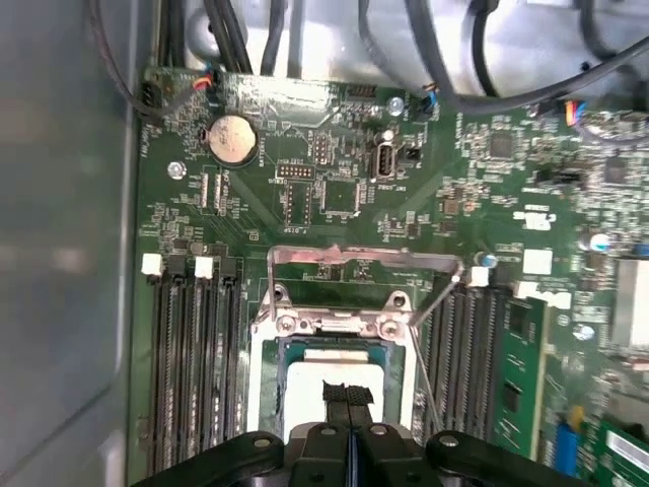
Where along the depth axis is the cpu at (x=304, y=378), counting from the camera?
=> 176 millimetres.
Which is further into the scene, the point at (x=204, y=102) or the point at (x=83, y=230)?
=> The point at (x=204, y=102).
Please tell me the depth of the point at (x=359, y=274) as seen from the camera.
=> 185 millimetres.
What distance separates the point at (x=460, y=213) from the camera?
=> 188 millimetres.
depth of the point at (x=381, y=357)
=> 182 millimetres.
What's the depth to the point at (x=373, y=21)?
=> 194 millimetres.
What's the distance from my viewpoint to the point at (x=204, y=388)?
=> 180 millimetres.
